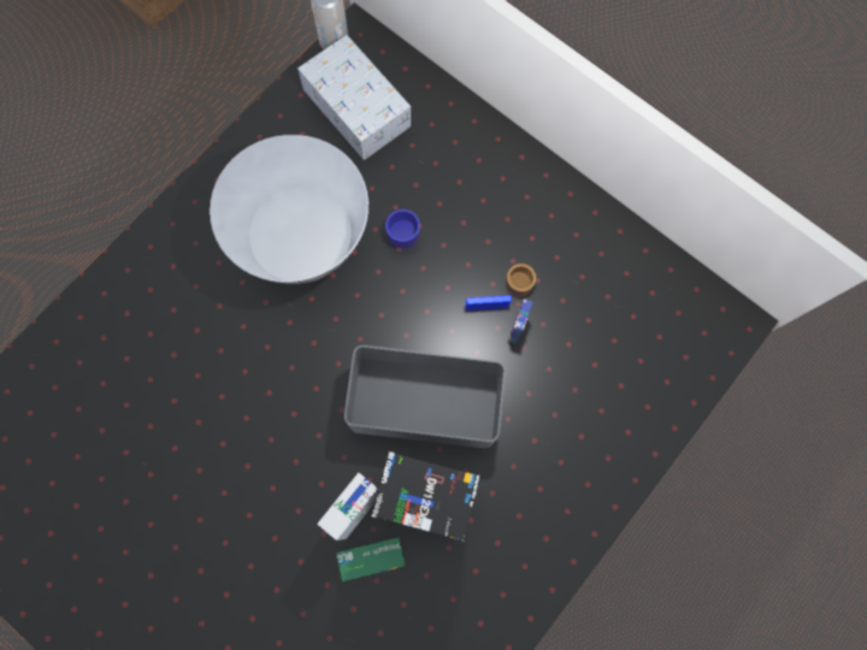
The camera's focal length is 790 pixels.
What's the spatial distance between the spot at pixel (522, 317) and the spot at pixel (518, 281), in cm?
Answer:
12.0cm
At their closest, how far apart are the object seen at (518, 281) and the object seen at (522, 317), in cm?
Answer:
3.0cm
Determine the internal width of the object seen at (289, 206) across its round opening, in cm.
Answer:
24.0cm
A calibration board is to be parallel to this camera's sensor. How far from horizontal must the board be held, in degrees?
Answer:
14 degrees
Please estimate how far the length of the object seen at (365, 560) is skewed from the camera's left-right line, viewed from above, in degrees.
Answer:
14 degrees
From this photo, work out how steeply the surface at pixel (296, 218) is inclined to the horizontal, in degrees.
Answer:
0 degrees
